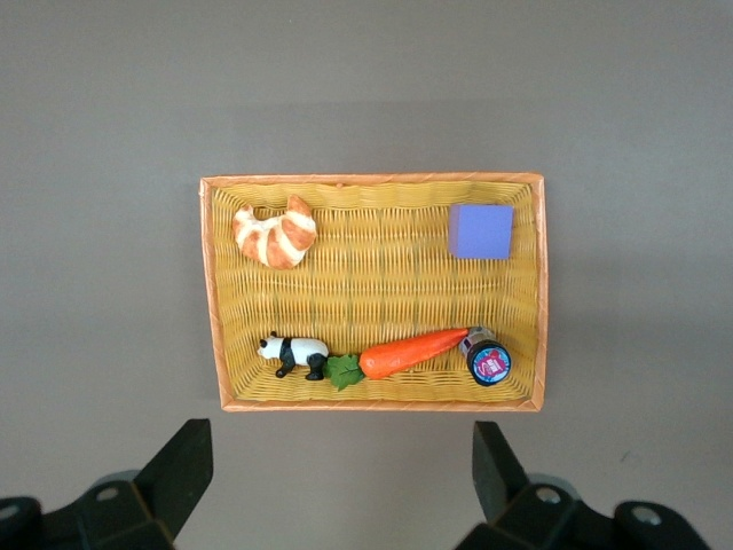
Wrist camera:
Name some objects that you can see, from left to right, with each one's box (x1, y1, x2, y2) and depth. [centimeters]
- yellow wicker basket: [200, 173, 547, 411]; 57.5 cm
- striped croissant: [232, 195, 316, 269]; 52.6 cm
- panda figurine: [258, 331, 329, 380]; 56.0 cm
- orange carrot: [358, 328, 468, 379]; 55.7 cm
- blue block: [449, 205, 513, 259]; 50.4 cm
- small jar: [459, 327, 511, 386]; 50.3 cm

